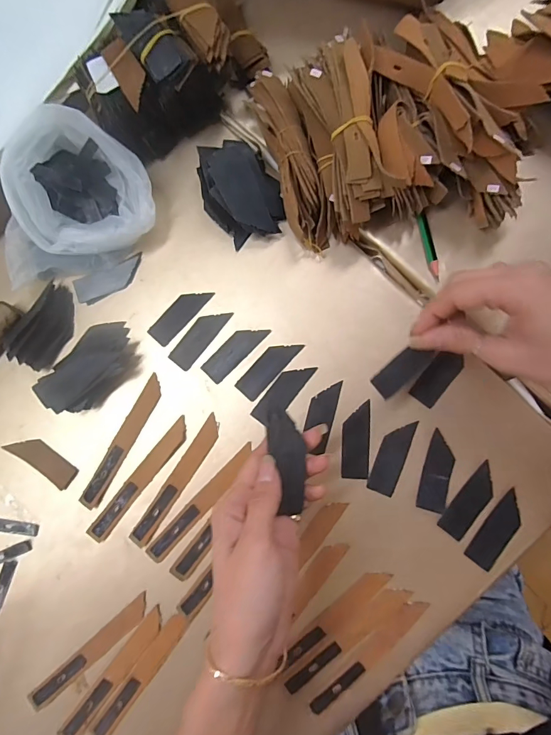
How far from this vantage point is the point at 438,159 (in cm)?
30.1

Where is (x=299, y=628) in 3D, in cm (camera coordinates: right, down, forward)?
(2.0, 21.1, 31.9)

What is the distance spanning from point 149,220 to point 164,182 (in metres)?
0.055

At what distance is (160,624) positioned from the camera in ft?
1.091

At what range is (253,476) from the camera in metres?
0.269

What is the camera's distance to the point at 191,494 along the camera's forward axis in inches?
13.42

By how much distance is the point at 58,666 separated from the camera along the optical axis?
1.112ft

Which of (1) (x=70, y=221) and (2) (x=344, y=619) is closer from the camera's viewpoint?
(2) (x=344, y=619)

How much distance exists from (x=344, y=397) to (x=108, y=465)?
21.5cm

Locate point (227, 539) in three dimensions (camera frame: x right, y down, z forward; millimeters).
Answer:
(-29, 106, 242)

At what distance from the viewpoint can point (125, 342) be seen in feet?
1.160

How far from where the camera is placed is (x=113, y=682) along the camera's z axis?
1.083 ft

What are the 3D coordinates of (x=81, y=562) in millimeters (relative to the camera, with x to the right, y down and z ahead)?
(-169, 170, 344)

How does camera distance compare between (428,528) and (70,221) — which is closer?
(428,528)

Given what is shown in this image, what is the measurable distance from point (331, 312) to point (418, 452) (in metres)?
0.139

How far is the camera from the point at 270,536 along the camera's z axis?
0.780 ft

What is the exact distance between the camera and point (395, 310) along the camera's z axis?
34.3cm

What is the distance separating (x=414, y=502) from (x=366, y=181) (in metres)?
0.255

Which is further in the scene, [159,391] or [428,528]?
[159,391]

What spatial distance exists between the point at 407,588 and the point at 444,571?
32mm

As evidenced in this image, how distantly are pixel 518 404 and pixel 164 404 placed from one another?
30.2cm
